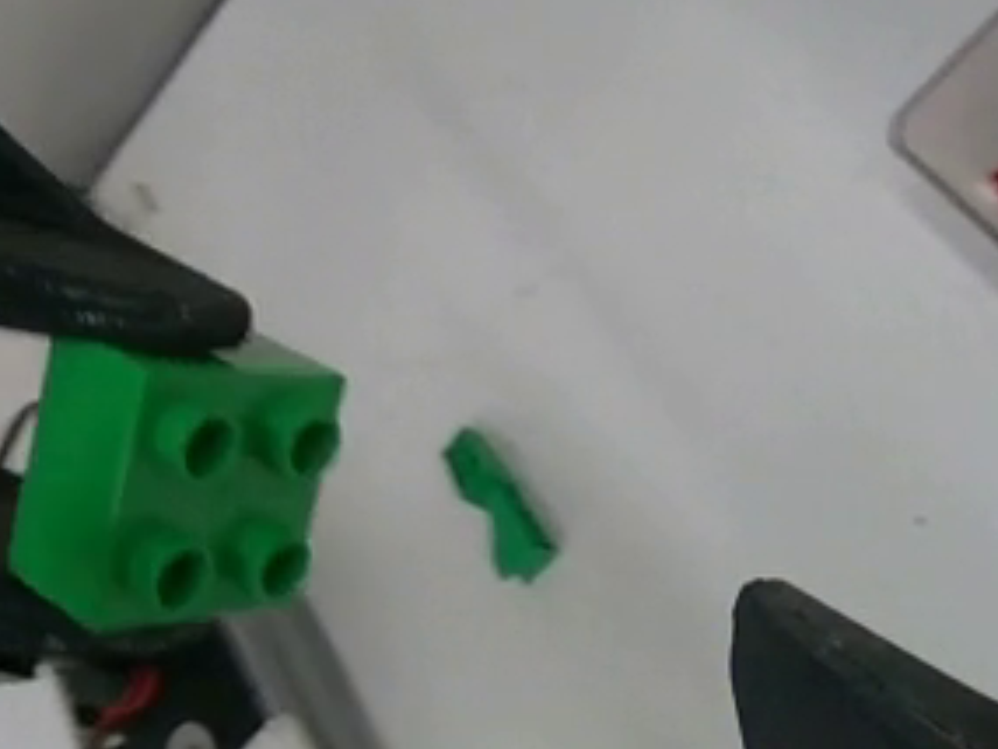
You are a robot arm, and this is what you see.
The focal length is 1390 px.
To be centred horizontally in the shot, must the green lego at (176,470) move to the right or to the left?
Right.
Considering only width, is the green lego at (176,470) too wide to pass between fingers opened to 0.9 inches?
Yes.
